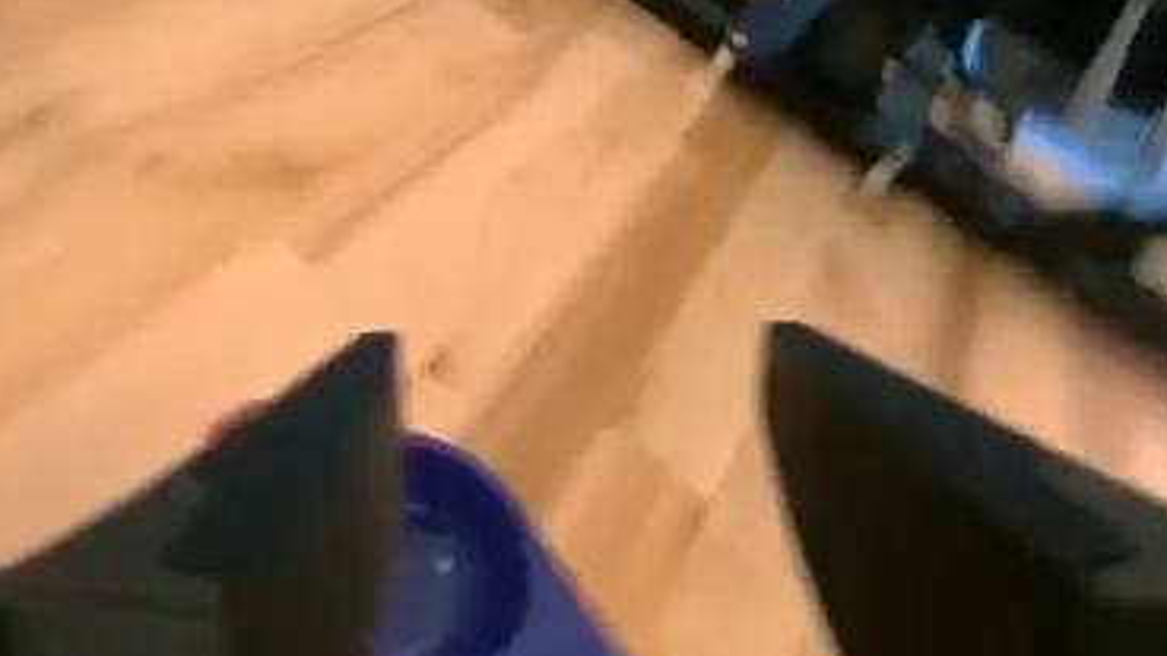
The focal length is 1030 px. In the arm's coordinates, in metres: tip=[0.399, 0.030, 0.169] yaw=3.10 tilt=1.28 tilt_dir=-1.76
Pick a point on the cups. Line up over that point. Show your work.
Cups: at (470, 603)
Where the gripper would land: below the picture
Offset right in the picture ≈ 0.037 m
Offset up in the picture ≈ 0.040 m
Picture right, in the arm's axes = (cos(yaw), sin(yaw)) = (cos(3.10), sin(3.10)) = (-0.999, 0.042)
Picture up, in the arm's axes = (-sin(yaw), cos(yaw)) = (-0.042, -0.999)
Move = offset right × picture right + offset up × picture up = 0.037 × (-0.999, 0.042) + 0.040 × (-0.042, -0.999) = (-0.039, -0.038) m
Goal = tip + move = (0.399, 0.030) + (-0.039, -0.038) = (0.360, -0.008) m
Length of the move = √((-0.039)² + (-0.038)²) = 0.054 m
Lined up before moving (within 0.02 m)? 0.054 ≥ 0.02, so no
